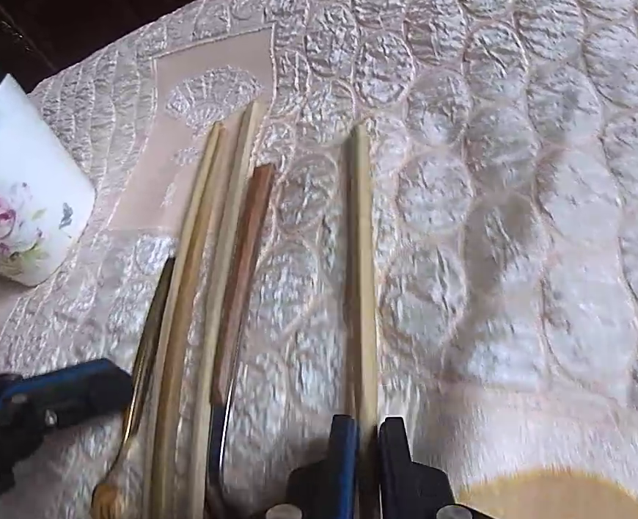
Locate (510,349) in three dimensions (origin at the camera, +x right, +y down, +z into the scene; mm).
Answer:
(56, 26, 123)

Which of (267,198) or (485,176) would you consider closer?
(485,176)

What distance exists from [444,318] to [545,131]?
9.1 cm

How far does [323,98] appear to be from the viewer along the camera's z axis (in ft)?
0.733

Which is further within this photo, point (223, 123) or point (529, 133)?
point (223, 123)

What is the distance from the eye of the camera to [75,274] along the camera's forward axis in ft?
0.801

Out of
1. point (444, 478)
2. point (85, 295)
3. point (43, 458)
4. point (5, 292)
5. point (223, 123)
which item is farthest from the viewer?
point (5, 292)

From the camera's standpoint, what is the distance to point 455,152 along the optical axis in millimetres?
176

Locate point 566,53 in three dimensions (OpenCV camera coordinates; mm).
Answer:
(107, -96, 165)

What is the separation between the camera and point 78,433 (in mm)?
179

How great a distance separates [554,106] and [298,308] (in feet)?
0.439

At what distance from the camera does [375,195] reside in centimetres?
18.0

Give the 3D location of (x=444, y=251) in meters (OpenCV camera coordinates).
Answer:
(0.044, -0.003, 0.153)

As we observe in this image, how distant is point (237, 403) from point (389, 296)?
0.065 meters

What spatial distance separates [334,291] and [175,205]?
115mm

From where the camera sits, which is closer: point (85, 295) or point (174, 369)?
point (174, 369)

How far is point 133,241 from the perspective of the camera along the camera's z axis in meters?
0.235

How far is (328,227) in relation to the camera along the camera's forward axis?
0.180 metres

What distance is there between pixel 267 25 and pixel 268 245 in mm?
143

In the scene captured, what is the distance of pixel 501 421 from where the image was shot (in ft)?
0.367

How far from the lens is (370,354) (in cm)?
14.2

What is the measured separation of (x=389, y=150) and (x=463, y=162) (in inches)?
1.35

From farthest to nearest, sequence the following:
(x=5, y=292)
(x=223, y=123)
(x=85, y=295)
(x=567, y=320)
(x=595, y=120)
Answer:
(x=5, y=292), (x=223, y=123), (x=85, y=295), (x=595, y=120), (x=567, y=320)
